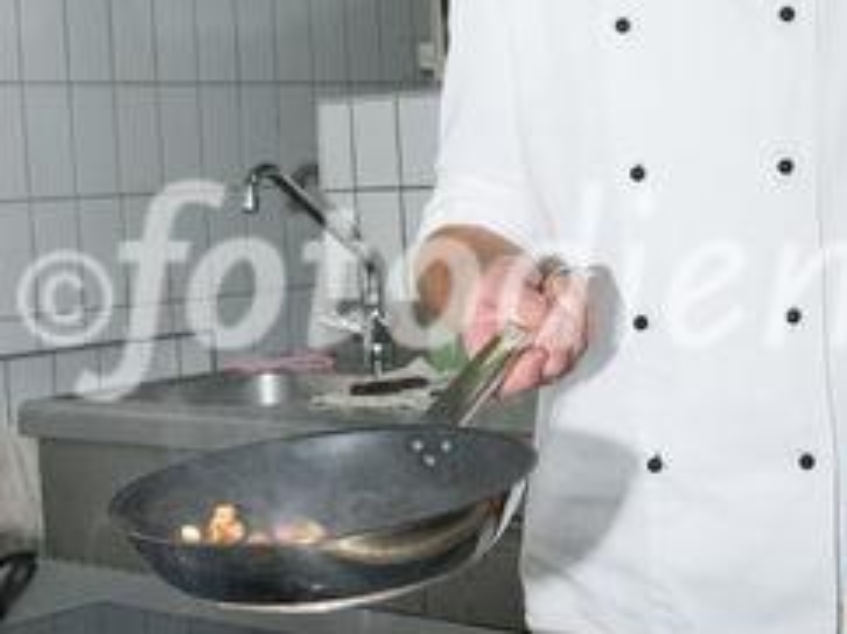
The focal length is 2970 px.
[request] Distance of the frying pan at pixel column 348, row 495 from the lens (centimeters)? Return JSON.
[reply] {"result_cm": 227.2}
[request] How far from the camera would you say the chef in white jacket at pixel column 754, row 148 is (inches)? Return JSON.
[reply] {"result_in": 102.4}
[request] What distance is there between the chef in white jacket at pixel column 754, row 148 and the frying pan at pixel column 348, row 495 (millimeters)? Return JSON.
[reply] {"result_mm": 542}
